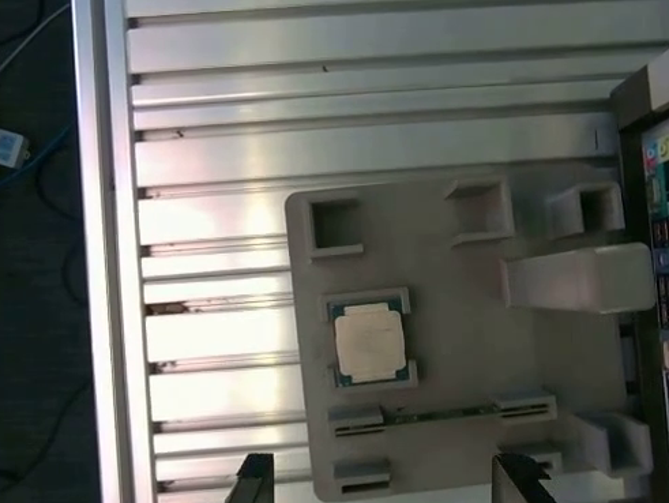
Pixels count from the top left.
Compute the norm of the vector from the spot at pixel x=378, y=201 to the cpu at x=367, y=342. I need it in centimetres. Round it.

around 9 cm

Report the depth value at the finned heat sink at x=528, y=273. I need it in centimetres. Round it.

I'd need a view that shows the finned heat sink, and this one doesn't.

The grey holder at x=462, y=340 is how far from the spot at pixel x=379, y=367? I need it in centimetres. Round it.

around 6 cm

depth from camera for the spot at pixel x=0, y=449
I need it in centimetres. Round it.

around 118 cm

